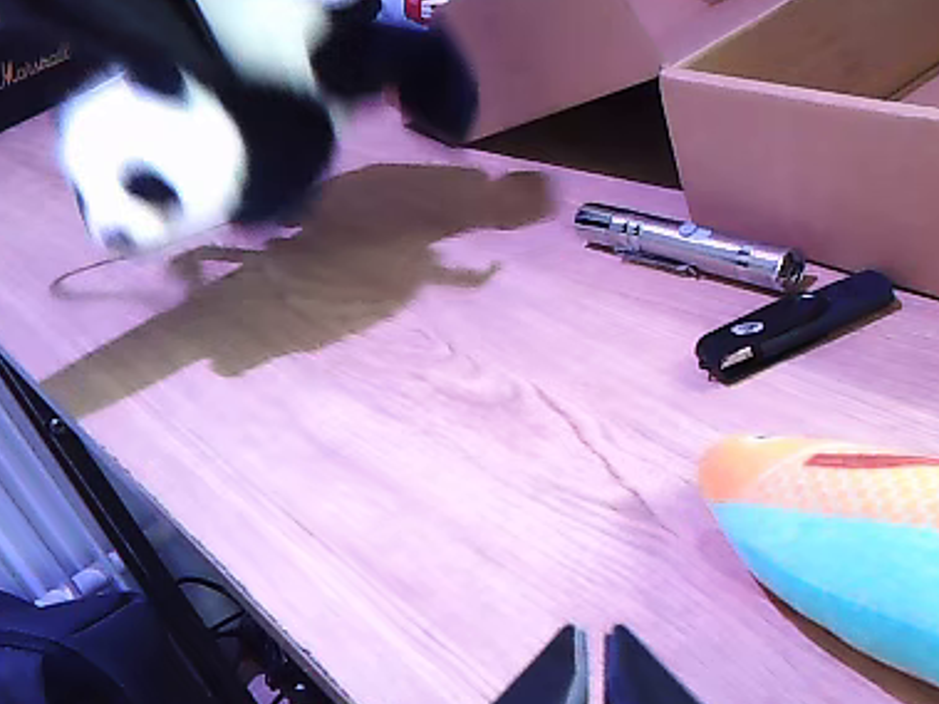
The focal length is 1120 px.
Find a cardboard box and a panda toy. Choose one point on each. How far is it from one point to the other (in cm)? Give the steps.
Cardboard box: pixel (821, 11), depth ≈ 48.1 cm
Panda toy: pixel (172, 157), depth ≈ 41.4 cm
Offset across the image ≈ 26.4 cm
Depth offset = 48.1 − 41.4 = 6.7 cm
Straight-line distance = √(offset across the image² + depth offset²) = √(26.4² + 6.7²) = 27.2 cm
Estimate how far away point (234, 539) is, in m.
0.382
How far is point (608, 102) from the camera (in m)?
0.611
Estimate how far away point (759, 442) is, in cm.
29.9
